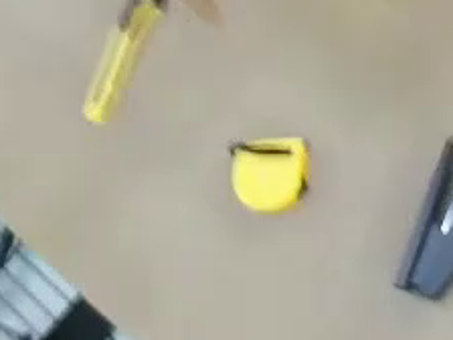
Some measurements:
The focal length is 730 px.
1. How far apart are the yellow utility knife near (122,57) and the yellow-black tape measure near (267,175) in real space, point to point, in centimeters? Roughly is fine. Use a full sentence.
The direct distance between the yellow utility knife near (122,57) and the yellow-black tape measure near (267,175) works out to 20 centimeters.
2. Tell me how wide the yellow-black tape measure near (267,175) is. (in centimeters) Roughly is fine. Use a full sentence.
The real-world width of the yellow-black tape measure near (267,175) is close to 6 centimeters.
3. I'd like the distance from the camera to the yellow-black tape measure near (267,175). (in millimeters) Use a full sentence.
The camera is separated from the yellow-black tape measure near (267,175) by 588 millimeters.
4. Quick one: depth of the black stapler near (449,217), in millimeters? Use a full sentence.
Seen from the camera, the black stapler near (449,217) lies at a depth of 528 millimeters.
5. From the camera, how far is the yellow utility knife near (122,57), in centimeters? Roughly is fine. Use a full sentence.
The yellow utility knife near (122,57) has a depth from the camera of 69 centimeters.
